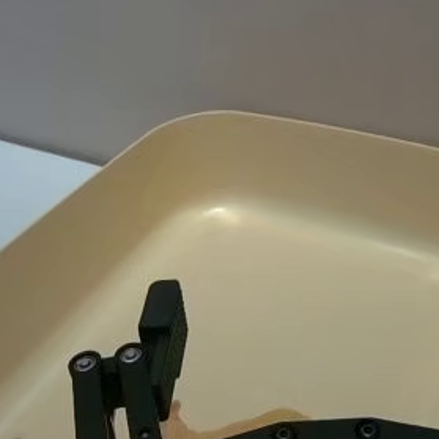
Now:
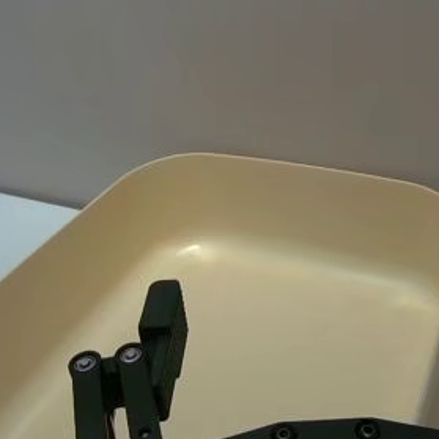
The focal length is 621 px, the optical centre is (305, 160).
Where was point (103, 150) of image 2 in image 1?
[124, 105]
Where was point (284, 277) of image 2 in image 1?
[312, 247]
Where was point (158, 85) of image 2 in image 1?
[186, 37]
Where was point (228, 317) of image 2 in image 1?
[253, 285]
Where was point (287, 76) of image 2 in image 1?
[328, 31]
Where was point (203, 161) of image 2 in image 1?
[232, 120]
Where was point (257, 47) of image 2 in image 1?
out of view
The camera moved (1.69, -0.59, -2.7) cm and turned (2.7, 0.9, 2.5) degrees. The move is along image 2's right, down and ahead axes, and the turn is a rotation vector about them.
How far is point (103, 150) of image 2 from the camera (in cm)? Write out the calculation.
Same point in image 1: (124, 105)
Lens distortion: small
Without the rotation = (124, 105) rotated by (-2.7, -0.9, -2.5) degrees = (112, 142)
Disparity in x = 112 − 103 = 9 px, too small to triangulate
Depth by eye ≈ 51.6 cm
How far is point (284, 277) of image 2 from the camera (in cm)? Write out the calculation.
Same point in image 1: (312, 247)
Lens distortion: small
Without the rotation = (312, 247) rotated by (-2.7, -0.9, -2.5) degrees = (307, 277)
Disparity in x = 307 − 284 = 23 px
Pixels from centre = 307 − 305 = 2 px
Depth = (focal length × move right − pixels from centre × move ahead) / disparity = (621 × 1.69 − 2 × (-2.7)) / 23 = (1049.49 − (-5.4)) / 23 = 1054.89 / 23 = 45.9 cm
